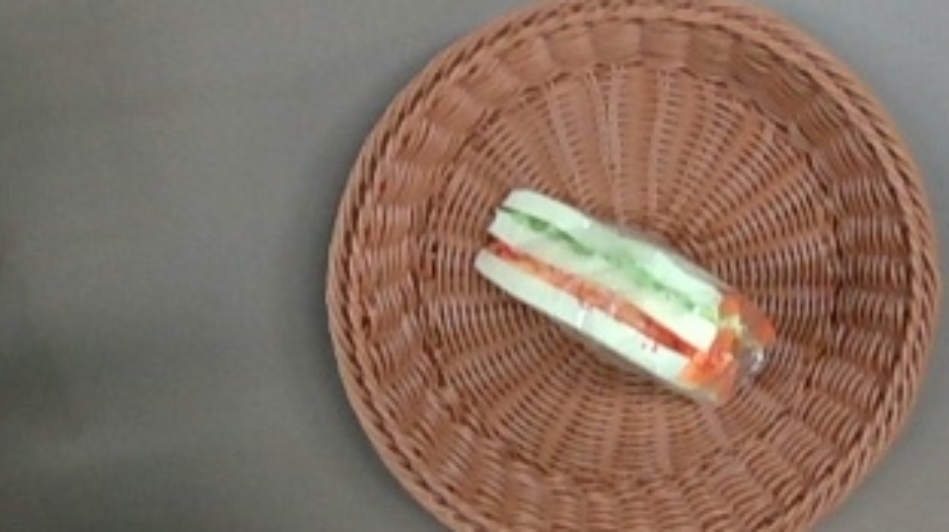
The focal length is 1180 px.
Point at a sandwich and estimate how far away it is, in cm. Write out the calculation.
Position in the image: (615, 290)
Edge pixels: (595, 346), (654, 243)
Size in pixels = √((654 − 595)² + (346 − 243)²) = 119 px
Actual size ≈ 5.3 cm
Distance from the camera = focal length × actual size / size in pixels = 1180 × 5.3 / 119 = 52.6 cm
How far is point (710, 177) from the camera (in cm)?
59.9
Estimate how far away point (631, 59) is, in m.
0.582
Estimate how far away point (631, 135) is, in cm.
59.5
